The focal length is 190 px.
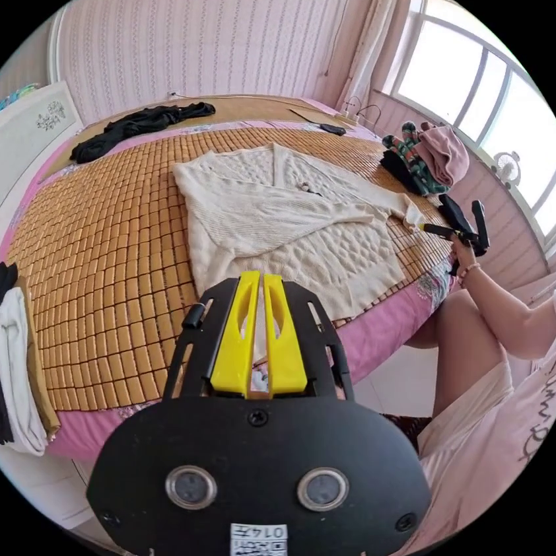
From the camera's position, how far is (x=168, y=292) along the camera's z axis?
0.974ft

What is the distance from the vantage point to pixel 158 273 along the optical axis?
0.309 meters

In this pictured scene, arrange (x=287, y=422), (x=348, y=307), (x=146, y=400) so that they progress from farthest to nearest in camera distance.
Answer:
(x=348, y=307) → (x=146, y=400) → (x=287, y=422)

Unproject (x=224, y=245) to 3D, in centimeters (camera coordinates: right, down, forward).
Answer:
(-10.1, -6.1, 34.2)

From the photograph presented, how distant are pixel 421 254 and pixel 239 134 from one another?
85.7 cm

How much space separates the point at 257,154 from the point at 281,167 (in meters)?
0.117

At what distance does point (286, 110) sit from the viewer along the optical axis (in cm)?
99.8

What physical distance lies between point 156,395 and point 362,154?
1.218m

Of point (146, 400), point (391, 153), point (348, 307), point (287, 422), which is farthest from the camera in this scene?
point (391, 153)

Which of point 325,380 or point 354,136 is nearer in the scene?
point 325,380

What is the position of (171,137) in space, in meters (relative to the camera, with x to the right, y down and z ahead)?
(-0.460, -0.617, 0.588)

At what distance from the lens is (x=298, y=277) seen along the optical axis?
35.4 cm

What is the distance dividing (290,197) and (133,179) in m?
0.493

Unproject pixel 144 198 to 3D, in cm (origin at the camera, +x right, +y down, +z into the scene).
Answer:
(-35.5, -21.3, 39.2)

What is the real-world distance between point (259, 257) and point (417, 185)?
0.874m

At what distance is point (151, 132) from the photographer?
0.616 m

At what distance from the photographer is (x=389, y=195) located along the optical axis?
610mm

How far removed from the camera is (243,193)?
0.445m

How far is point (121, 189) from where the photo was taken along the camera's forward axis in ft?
1.292

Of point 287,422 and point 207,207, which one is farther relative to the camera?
point 207,207

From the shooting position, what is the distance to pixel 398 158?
0.688m

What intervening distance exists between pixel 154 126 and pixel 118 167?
0.381 meters

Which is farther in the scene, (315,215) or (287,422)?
(315,215)
